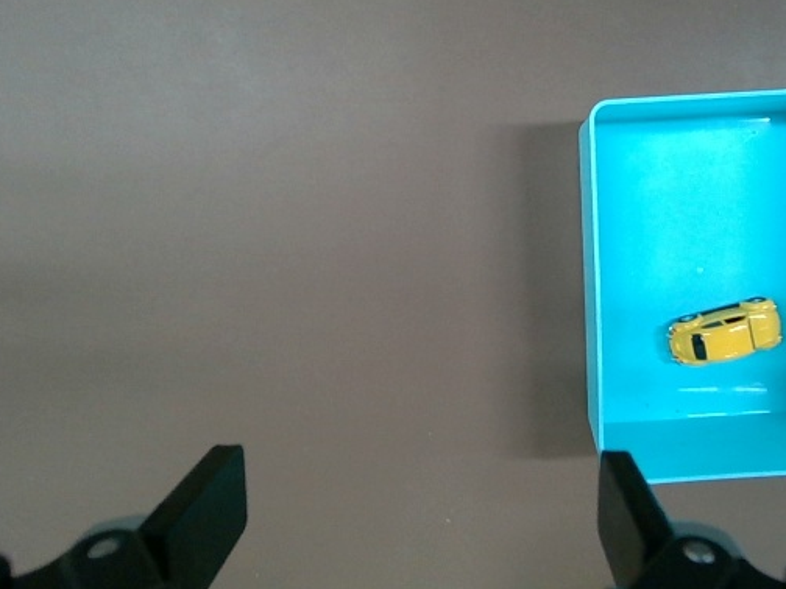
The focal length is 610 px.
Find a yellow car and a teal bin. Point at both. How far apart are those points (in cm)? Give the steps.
Yellow car: at (724, 334), depth: about 55.6 cm
Teal bin: at (721, 198), depth: about 57.5 cm
Gap in the image plane: about 12.7 cm
Depth gap = 57.5 - 55.6 = 1.9 cm
Distance = sqrt(gap in the image plane^2 + depth gap^2) = sqrt(12.7^2 + 1.9^2) = 12.8 cm
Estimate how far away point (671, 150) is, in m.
0.570
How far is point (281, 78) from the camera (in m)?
0.565
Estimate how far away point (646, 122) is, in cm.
56.7
